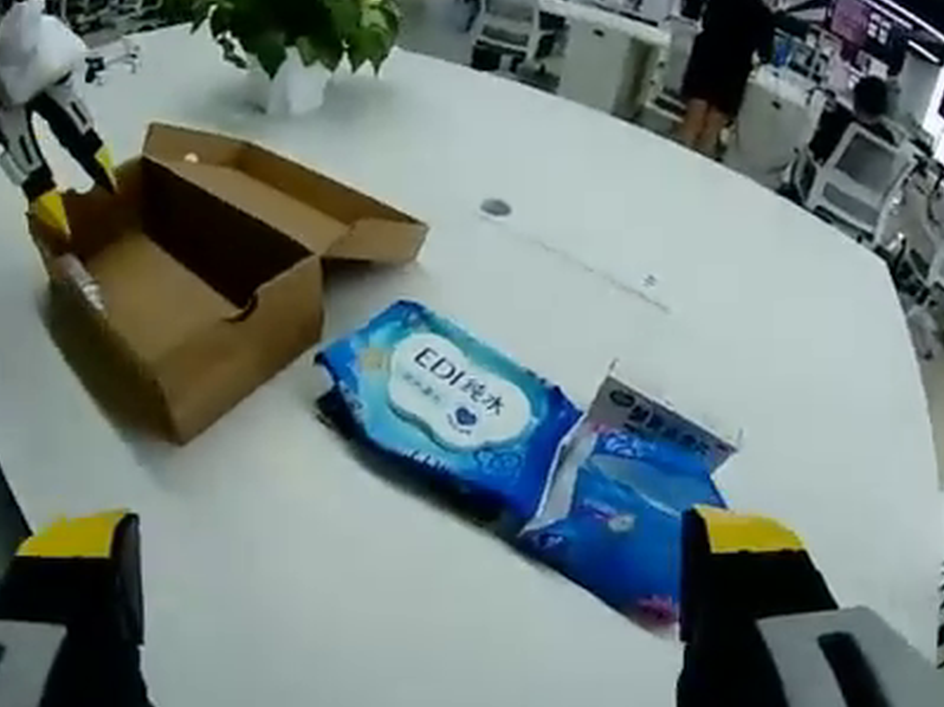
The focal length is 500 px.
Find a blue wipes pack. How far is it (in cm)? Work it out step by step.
Pixel: (479, 426)
Endpoints: (337, 341), (550, 469)
Span in pixels = sqrt((550 - 337)^2 + (469 - 341)^2) = 249 px
Real span ≈ 17.5 cm
Distance = focal length * real span / span in pixels = 500 * 17.5 / 249 = 35.1 cm
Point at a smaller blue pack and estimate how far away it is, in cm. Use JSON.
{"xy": [604, 528], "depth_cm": 26.2}
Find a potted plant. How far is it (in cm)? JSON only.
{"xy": [289, 15], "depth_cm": 67.0}
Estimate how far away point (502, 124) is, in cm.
86.2
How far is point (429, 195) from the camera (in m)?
0.632
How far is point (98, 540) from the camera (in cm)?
8.1
